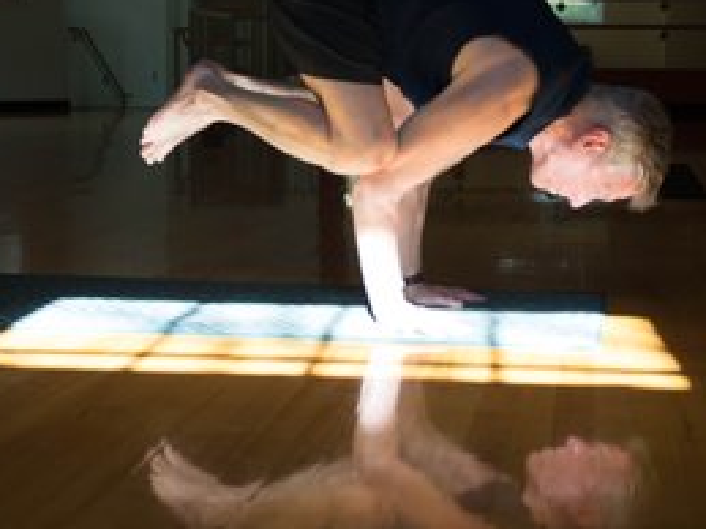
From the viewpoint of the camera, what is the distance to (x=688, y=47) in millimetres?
14329

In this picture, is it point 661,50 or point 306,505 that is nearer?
point 306,505

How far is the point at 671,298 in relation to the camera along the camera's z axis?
3189 mm

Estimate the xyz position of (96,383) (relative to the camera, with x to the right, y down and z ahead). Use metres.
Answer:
(-0.45, 0.21, 2.30)

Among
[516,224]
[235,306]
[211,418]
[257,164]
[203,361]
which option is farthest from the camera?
[257,164]

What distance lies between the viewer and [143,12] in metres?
17.2

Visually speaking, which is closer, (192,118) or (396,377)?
(396,377)

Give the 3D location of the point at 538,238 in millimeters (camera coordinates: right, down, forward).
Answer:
(618, -87, 4268)

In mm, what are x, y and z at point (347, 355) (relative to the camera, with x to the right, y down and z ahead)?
(-10, 175, 2503)

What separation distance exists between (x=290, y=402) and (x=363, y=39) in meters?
0.71

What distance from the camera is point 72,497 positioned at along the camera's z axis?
5.54 ft

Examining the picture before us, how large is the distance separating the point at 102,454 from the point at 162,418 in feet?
0.66

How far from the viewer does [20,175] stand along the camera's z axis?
262 inches

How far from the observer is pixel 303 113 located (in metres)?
2.59

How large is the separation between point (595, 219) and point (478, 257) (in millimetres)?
1093

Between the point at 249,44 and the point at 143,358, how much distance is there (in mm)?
14448

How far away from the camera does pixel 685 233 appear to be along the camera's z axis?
4.43 metres

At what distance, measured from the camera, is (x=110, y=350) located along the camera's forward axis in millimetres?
2562

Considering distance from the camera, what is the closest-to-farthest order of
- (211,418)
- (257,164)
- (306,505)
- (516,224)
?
(306,505) → (211,418) → (516,224) → (257,164)

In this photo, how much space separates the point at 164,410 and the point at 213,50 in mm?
13599

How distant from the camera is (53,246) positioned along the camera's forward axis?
4.02m

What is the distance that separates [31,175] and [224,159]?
147 cm
